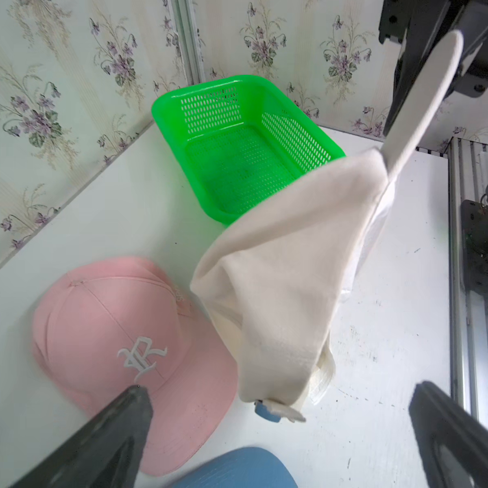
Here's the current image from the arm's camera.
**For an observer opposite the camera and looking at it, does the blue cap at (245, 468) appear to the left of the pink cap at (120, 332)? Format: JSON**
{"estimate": "yes"}

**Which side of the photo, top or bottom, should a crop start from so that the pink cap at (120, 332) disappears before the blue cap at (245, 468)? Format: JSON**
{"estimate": "top"}

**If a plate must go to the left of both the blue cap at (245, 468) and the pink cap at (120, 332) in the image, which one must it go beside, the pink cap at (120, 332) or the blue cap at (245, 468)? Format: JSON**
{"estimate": "the pink cap"}

